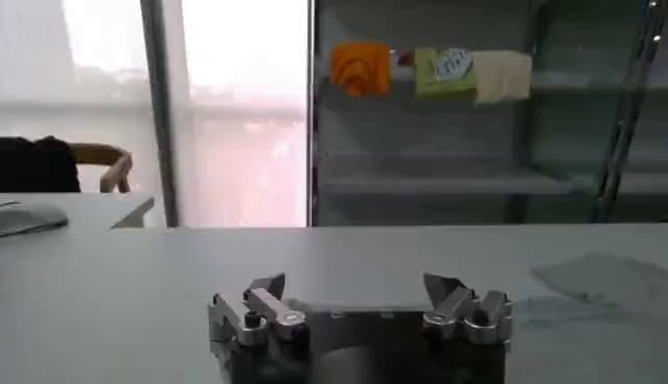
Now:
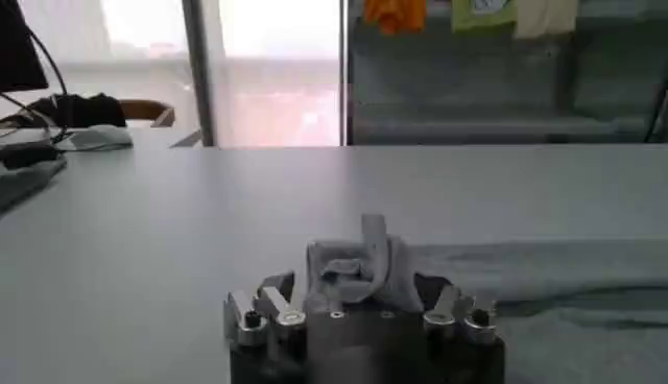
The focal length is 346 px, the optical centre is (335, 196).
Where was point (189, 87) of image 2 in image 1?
[150, 130]
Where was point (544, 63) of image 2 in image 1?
[503, 119]
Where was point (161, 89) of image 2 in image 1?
[119, 131]
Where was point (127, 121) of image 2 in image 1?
[79, 167]
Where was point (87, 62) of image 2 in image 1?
[37, 102]
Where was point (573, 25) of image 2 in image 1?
[528, 94]
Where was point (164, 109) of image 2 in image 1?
[120, 155]
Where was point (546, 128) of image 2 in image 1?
[508, 187]
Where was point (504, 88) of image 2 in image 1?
[467, 141]
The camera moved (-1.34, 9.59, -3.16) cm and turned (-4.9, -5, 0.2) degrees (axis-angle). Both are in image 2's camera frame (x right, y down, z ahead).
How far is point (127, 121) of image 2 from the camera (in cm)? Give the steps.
Match in image 1: (79, 167)
Lens distortion: small
With the camera's turn undone = (79, 167) rotated by (4.9, 5, -0.2) degrees = (121, 140)
Disparity in y = 140 - 121 = 19 px
Pixels from centre = 140 - 196 = -56 px
Depth = (focal length · move down - pixels from centre · move ahead) / disparity = (346 · 9.59 - (-56) · (-3.16)) / 19 = (3318.14 - 176.96) / 19 = 3141.18 / 19 = 165.3 cm
